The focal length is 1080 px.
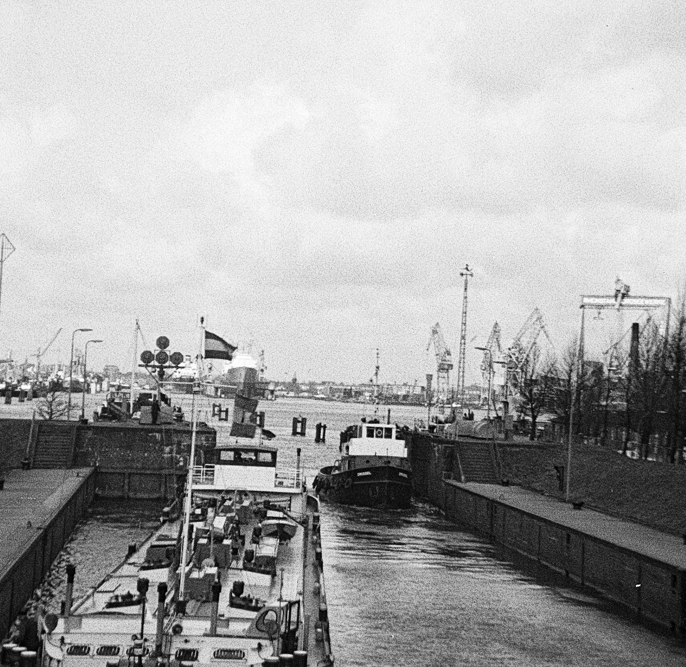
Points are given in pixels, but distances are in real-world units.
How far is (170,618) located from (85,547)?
30921 millimetres

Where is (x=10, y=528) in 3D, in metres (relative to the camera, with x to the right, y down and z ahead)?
(-13.33, 7.81, 43.37)

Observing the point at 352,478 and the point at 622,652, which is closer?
the point at 622,652

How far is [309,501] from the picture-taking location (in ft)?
187

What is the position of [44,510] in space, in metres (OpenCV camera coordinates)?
(-14.01, 8.30, 50.72)

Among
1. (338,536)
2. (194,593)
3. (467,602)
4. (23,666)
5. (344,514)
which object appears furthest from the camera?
(344,514)

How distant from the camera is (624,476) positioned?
68.4 meters

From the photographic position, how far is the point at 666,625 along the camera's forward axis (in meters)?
37.4

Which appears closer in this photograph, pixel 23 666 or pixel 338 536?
pixel 23 666

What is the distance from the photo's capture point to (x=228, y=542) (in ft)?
114

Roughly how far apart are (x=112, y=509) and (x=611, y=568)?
40.1m

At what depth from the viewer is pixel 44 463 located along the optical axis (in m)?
79.1

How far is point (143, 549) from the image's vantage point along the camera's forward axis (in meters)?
41.8

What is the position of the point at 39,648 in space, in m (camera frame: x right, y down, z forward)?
(-6.76, 7.04, 24.07)

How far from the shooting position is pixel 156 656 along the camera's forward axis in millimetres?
22950

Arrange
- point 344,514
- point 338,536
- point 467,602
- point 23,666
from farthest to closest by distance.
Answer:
point 344,514, point 338,536, point 467,602, point 23,666

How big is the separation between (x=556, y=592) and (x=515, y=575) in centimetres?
483

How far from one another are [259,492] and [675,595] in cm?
2401

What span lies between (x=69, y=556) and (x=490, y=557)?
21.0m

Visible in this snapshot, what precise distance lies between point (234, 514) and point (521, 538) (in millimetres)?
21232

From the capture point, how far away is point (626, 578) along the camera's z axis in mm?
41638

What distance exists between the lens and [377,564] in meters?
51.3

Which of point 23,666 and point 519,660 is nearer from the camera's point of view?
point 23,666
